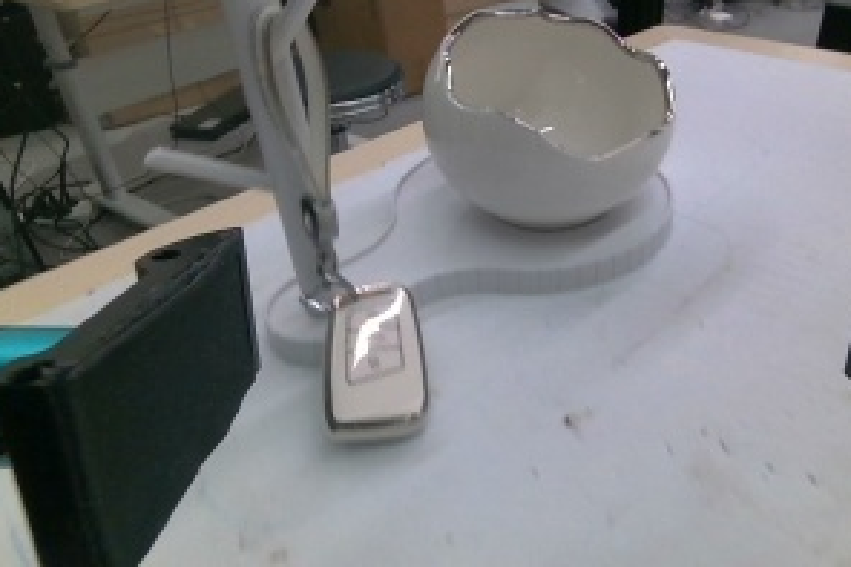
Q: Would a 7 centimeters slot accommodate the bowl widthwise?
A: No.
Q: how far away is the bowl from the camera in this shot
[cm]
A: 39
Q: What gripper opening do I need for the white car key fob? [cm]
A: 4
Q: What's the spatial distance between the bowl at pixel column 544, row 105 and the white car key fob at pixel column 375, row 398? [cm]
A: 22
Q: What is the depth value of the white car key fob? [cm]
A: 24
